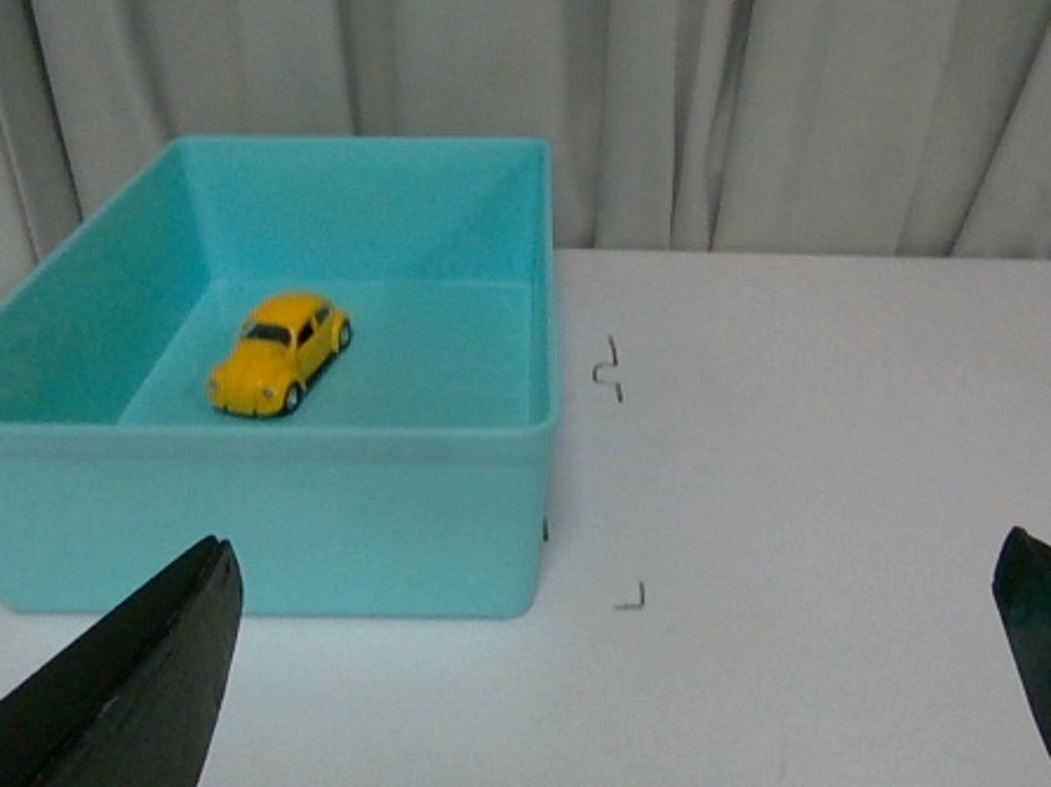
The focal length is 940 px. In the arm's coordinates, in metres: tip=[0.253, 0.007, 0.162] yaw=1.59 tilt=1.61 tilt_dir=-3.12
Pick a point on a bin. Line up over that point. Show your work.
Bin: at (476, 532)
Where the gripper would land: below the picture
Gap right in the picture: about -0.021 m
Gap up in the picture: about 0.208 m
Picture right, in the arm's axes = (cos(yaw), sin(yaw)) = (cos(1.59), sin(1.59)) = (-0.019, 1.000)
Picture up, in the arm's axes = (-sin(yaw), cos(yaw)) = (-1.000, -0.019)
Move = gap right * picture right + gap up * picture up = -0.021 * (-0.019, 1.000) + 0.208 * (-1.000, -0.019) = (-0.208, -0.025) m
New position = tip + move = (0.253, 0.007) + (-0.208, -0.025) = (0.045, -0.018) m
Distance to move = sqrt((-0.208)^2 + (-0.025)^2) = 0.209 m
Lined up before the move (within 0.02 m)? 0.209 >= 0.02, so no
